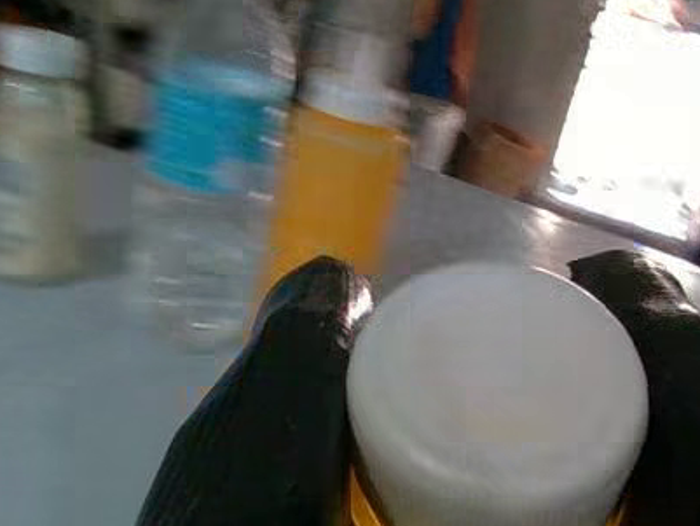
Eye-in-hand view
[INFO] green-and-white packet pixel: Green-and-white packet not found.
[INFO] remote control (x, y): Not found.
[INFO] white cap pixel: 493,413
